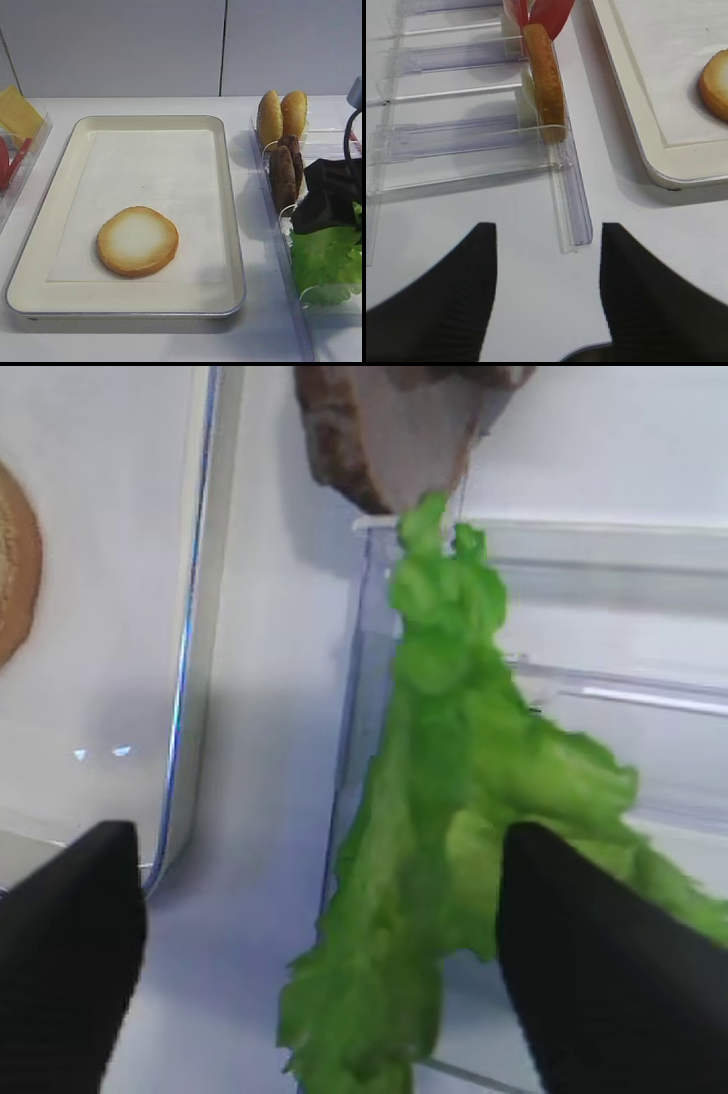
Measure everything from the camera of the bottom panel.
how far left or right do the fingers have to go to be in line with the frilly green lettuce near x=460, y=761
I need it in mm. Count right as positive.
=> +22
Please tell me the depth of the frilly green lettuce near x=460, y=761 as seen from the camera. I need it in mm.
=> 120
